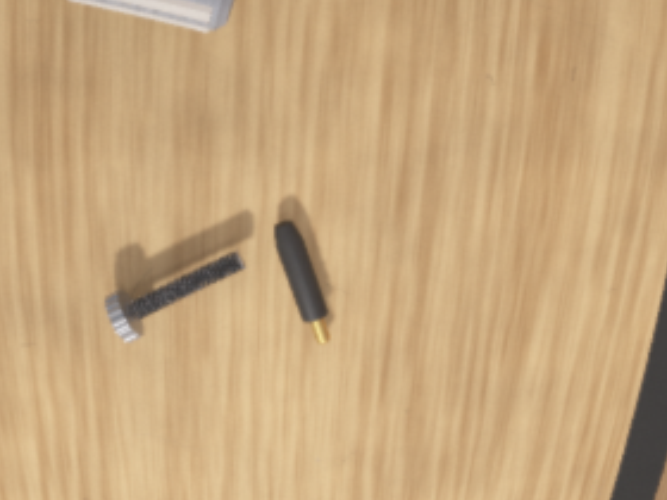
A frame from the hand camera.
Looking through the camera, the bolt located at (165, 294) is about 10.4 in away.
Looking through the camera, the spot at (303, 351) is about 11.3 in away.
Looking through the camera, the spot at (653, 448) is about 12.5 in away.
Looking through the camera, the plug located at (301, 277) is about 10.6 in away.
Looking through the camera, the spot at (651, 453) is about 12.6 in away.
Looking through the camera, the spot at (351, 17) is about 10.0 in away.
